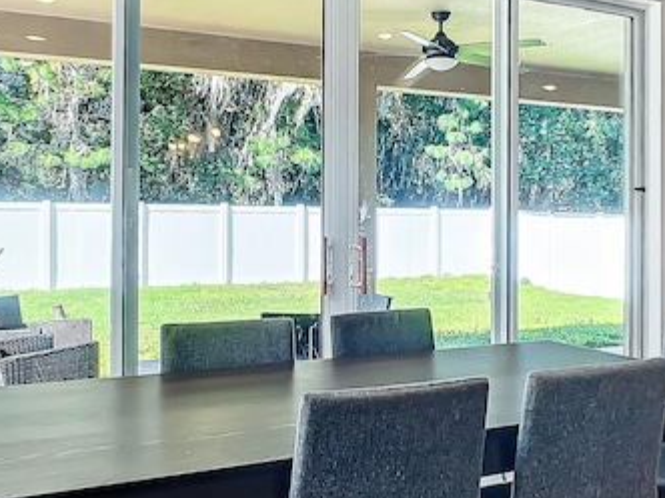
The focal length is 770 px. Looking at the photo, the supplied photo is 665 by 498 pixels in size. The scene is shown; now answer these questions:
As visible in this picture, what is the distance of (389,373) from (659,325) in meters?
2.63

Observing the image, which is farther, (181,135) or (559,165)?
(559,165)

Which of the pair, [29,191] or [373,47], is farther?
[373,47]

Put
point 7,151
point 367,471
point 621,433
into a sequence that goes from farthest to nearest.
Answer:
1. point 7,151
2. point 621,433
3. point 367,471

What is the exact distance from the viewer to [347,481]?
1.43 metres

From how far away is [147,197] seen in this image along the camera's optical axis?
3185mm

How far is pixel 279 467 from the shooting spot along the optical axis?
4.83 ft

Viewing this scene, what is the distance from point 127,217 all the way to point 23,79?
2.13 feet

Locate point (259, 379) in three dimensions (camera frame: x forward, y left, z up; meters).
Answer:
(2.20, 0.21, -0.37)

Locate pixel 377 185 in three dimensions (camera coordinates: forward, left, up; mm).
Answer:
(3647, -213, 302)

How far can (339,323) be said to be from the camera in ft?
8.80

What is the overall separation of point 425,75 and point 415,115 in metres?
0.21

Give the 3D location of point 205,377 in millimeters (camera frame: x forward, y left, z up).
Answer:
(2224, 366, -370)

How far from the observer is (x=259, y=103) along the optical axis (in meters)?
3.42

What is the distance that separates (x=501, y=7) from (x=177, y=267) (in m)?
2.13

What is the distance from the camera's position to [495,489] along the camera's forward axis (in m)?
2.17

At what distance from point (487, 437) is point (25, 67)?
2.29 m

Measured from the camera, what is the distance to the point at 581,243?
4.26m

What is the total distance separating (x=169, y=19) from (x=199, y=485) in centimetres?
233

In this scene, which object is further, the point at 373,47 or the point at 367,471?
the point at 373,47

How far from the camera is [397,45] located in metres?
3.71

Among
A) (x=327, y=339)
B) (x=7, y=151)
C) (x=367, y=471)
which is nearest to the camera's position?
(x=367, y=471)

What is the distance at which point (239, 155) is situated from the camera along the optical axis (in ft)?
11.1
